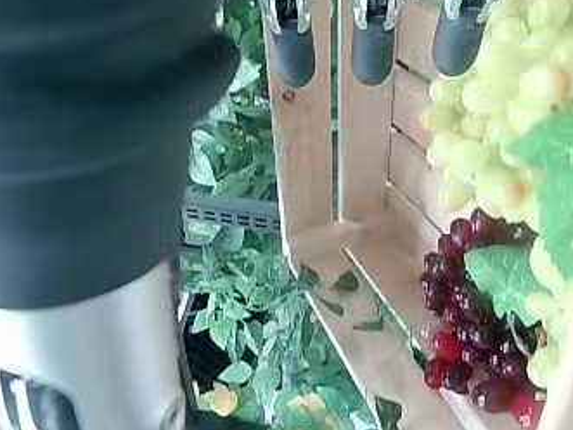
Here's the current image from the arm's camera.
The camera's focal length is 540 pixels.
Estimate the camera's range to the point at (473,264). Measure in centimetres.
=> 43.9
What distance is there between the point at (66,415) and the point at (213,71)? Measure in centimetres.
=> 5.1
Does the point at (438,312) or the point at (307,195) sit farther from the camera?
=> point at (307,195)
Is the point at (468,356) out past 90 cm from the camera? True or false?
=> false
Where along the depth axis is the point at (213,71), counting from the camera? Measure in centimetres.
=> 6.5
How far back from the lens is the point at (66,415)? Measure in centimetres.
=> 7.6
Please tell me the depth of the point at (51,283) as seen from the camera. Measure in centimetres.
=> 6.8
